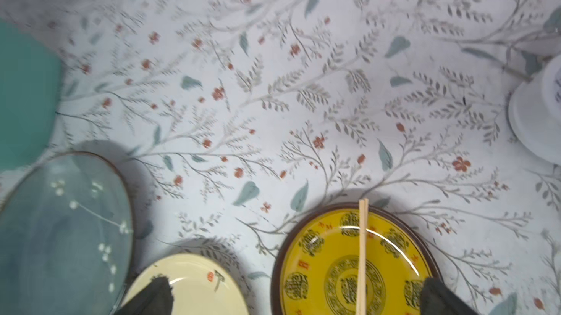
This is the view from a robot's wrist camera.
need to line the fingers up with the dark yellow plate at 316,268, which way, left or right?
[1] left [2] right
2
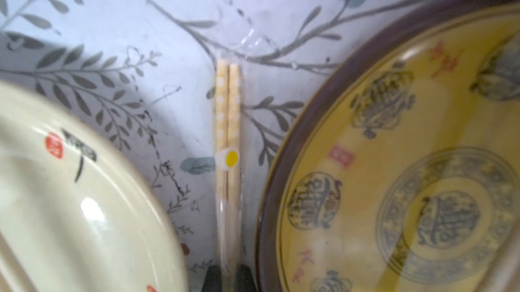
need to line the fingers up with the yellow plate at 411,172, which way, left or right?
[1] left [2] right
2
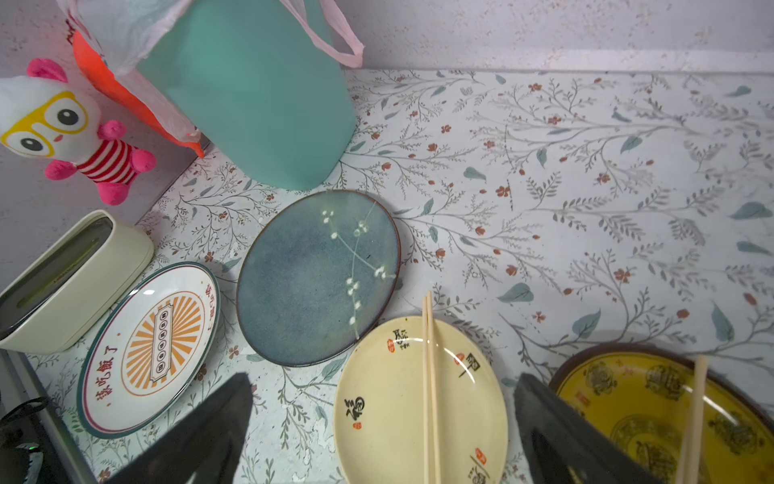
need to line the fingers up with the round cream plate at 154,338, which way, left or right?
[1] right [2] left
2
